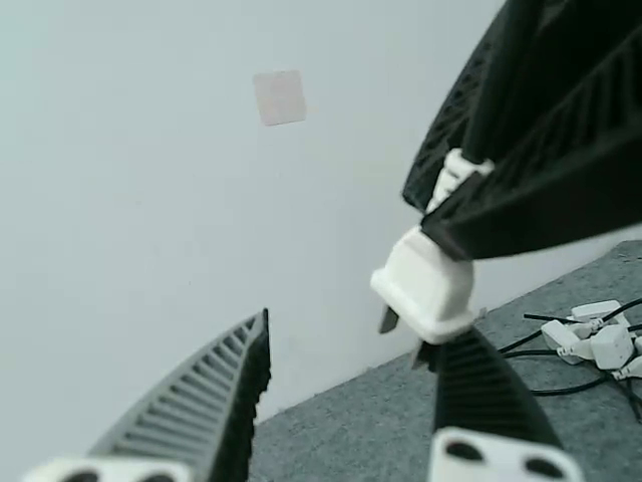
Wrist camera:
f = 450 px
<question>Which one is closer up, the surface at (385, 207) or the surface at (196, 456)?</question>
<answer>the surface at (196, 456)</answer>
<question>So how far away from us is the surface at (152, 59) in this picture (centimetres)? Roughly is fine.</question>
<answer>48 centimeters</answer>
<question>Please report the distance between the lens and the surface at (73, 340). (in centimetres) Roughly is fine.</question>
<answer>47 centimeters</answer>
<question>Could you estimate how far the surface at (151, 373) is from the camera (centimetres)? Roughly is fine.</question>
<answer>50 centimeters</answer>
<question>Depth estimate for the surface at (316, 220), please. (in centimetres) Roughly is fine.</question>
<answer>55 centimeters</answer>
